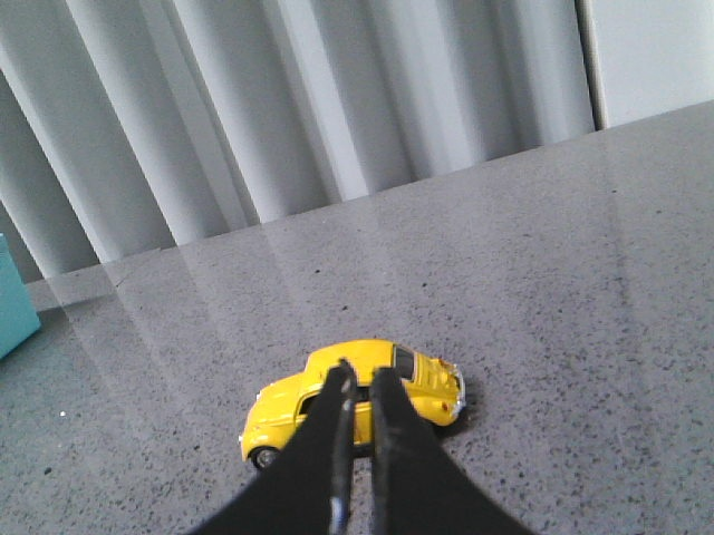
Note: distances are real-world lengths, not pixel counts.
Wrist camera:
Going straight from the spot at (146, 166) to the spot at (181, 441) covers 46.0 cm.
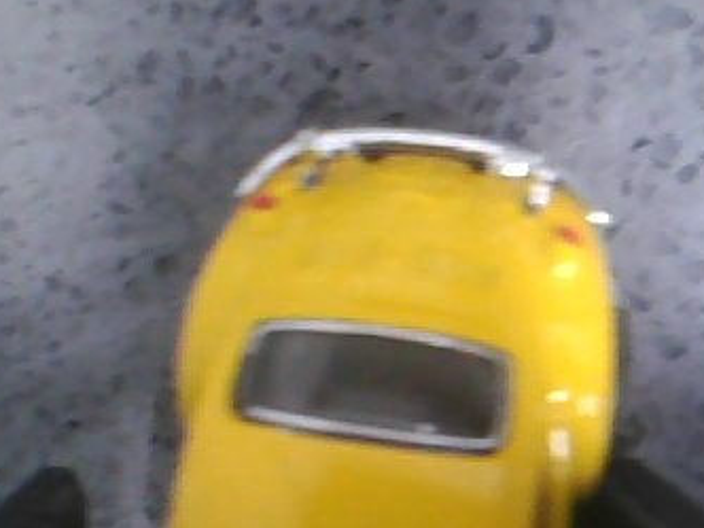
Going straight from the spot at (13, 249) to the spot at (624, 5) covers 7.8 cm.
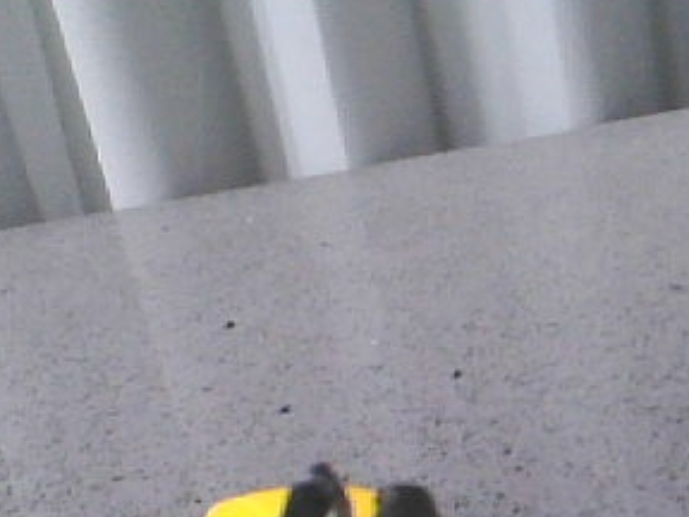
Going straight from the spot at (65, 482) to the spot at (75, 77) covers 36.2 cm.
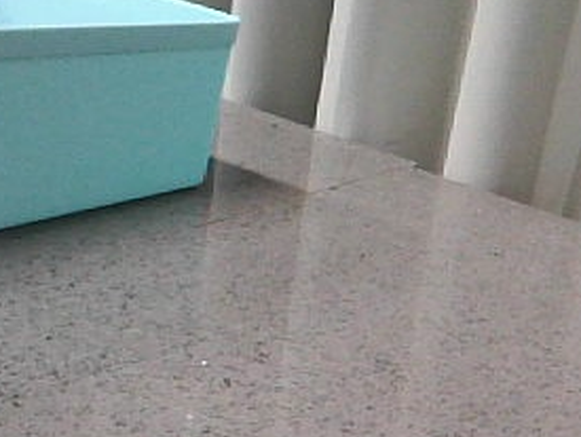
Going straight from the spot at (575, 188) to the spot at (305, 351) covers 34.5 cm.
